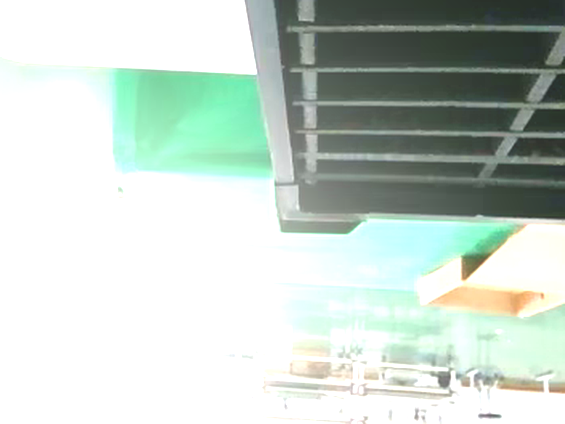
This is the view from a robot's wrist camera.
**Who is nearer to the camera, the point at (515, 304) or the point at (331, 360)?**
The point at (515, 304).

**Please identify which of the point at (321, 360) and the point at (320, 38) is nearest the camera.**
The point at (320, 38) is nearer.

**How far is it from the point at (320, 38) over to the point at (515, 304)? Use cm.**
Looks like 117 cm.

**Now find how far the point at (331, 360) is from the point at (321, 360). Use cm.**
About 11 cm apart.

